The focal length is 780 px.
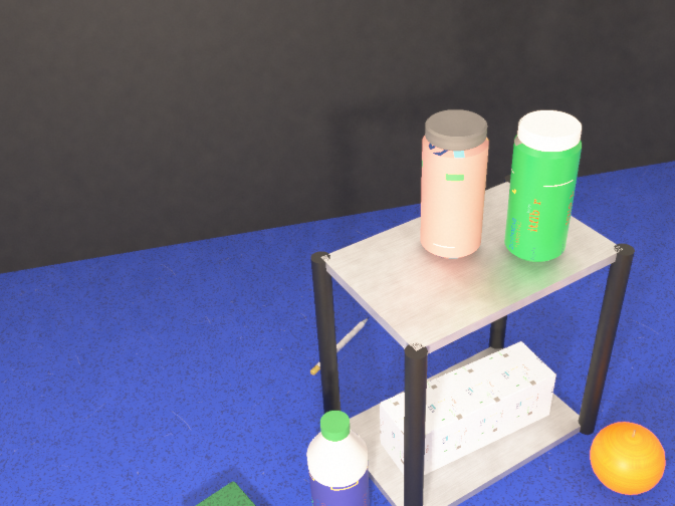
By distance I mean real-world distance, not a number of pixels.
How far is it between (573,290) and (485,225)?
0.395m

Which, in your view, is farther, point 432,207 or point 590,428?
point 590,428

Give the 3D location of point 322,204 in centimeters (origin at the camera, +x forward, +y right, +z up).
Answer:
(134.7, -2.5, 8.4)

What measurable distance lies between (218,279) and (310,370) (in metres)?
0.264

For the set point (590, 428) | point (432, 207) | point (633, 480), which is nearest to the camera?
point (432, 207)

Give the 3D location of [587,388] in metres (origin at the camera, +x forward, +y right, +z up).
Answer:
(0.926, 0.295, -0.160)

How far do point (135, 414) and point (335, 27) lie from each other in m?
0.622

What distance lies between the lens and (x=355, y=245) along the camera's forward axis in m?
0.834

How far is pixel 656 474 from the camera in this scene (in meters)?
0.857

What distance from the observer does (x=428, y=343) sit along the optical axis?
2.327 feet

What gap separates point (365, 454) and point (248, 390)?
279mm

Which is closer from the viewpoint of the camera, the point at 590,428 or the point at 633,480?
the point at 633,480

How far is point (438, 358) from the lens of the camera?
3.551 ft

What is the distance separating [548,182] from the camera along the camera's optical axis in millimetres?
732

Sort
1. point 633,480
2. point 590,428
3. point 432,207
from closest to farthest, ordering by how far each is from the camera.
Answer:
point 432,207 → point 633,480 → point 590,428

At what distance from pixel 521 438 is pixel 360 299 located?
326 millimetres

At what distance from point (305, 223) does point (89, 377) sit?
455 millimetres

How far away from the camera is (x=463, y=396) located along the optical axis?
0.914m

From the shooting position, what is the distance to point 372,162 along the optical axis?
1.319 meters

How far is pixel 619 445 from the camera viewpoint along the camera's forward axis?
0.864m

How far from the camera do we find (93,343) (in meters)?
1.141

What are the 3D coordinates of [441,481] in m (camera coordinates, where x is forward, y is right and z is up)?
(0.908, 0.120, -0.265)
